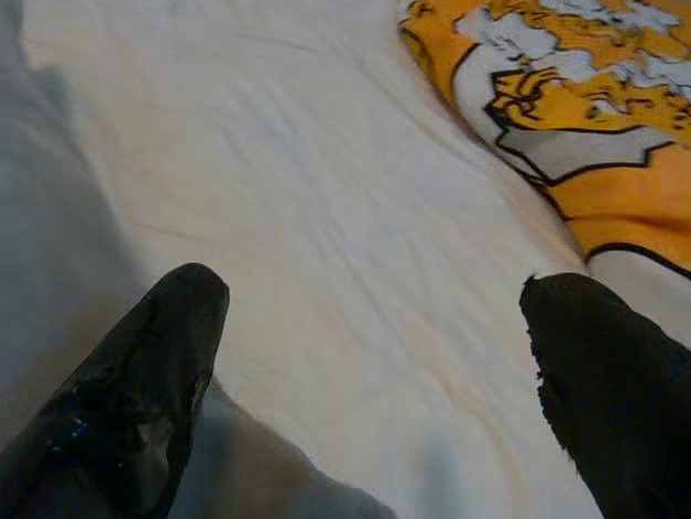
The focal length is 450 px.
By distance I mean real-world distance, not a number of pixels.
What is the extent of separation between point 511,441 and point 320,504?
0.11 metres

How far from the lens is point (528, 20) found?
631 mm

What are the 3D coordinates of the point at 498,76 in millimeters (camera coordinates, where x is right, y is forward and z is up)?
(150, 435, 179)

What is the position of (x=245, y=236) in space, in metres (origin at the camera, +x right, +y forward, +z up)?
(-0.067, 0.299, 0.015)

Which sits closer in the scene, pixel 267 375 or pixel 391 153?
pixel 267 375

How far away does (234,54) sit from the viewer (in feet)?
1.41

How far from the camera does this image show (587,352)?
0.08m

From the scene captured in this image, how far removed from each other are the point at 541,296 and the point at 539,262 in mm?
276

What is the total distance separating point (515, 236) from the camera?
0.36 m

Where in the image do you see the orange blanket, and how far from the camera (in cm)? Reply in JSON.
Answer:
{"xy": [565, 94], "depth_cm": 41.7}

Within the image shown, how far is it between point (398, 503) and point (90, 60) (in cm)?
40.5

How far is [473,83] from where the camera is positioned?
43.7 cm

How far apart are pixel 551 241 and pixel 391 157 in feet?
0.49

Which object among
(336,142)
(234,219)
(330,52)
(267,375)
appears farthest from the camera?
(330,52)

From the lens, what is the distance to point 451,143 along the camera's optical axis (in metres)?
0.42

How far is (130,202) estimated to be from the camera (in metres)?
0.29

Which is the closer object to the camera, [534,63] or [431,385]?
[431,385]

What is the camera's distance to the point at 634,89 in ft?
1.85
